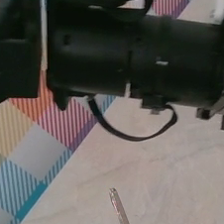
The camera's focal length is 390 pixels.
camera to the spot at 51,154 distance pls ~80.5 cm
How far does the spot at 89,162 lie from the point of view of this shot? ~68.4 cm
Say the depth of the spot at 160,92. ~24.7 cm
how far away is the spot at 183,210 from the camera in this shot ~45.1 cm
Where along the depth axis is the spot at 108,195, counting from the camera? ~57.9 cm
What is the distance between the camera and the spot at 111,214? ~54.3 cm
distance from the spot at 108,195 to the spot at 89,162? ~11.7 cm
